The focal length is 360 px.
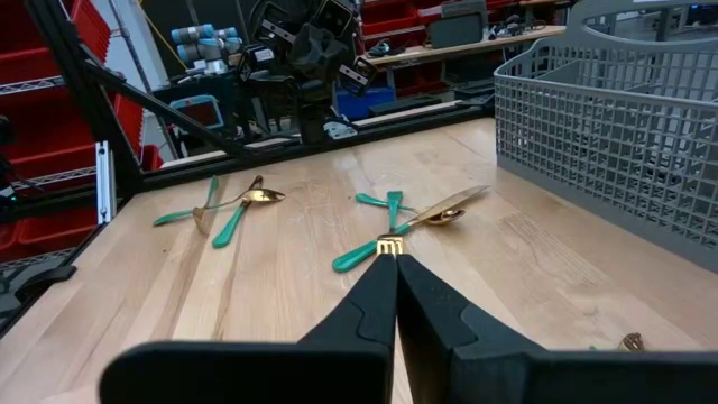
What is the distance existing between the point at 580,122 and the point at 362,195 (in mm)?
275

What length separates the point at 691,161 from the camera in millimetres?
276

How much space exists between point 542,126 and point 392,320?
425 millimetres

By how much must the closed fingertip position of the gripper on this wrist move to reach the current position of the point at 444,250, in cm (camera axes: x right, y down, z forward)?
(7.5, 2.9, 26.1)

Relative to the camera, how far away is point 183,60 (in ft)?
8.648

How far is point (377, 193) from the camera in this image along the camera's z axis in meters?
0.519

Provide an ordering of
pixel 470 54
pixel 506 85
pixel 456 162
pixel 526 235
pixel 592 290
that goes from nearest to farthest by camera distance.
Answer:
1. pixel 592 290
2. pixel 526 235
3. pixel 506 85
4. pixel 456 162
5. pixel 470 54

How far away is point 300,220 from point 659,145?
38.4cm

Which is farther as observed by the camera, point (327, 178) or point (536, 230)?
point (327, 178)

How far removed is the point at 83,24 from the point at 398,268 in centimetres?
179.8

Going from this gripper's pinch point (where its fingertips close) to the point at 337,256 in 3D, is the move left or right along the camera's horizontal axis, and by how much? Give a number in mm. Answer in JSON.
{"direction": "left", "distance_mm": 36}

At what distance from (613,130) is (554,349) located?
214 mm

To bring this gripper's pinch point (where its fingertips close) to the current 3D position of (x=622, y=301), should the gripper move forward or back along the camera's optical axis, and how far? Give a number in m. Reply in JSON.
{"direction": "forward", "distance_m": 0.167}

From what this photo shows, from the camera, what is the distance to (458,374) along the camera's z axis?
59 mm

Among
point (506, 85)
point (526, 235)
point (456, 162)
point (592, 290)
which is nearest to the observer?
point (592, 290)

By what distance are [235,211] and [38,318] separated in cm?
24.9

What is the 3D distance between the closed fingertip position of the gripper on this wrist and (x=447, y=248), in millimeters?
277

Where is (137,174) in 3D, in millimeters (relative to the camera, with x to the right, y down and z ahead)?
(-426, -57, 685)

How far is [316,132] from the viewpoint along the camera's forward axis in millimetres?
715

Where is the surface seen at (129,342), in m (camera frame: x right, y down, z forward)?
(-0.210, 0.126, 0.325)

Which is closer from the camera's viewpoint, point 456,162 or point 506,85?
point 506,85

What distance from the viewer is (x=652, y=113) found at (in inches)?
11.57

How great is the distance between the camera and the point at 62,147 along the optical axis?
138.6 centimetres

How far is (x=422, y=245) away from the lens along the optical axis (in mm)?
387

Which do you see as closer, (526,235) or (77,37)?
(526,235)

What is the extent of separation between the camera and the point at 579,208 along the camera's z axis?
0.399 m

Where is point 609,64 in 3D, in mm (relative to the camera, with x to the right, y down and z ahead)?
(284, -159, 409)
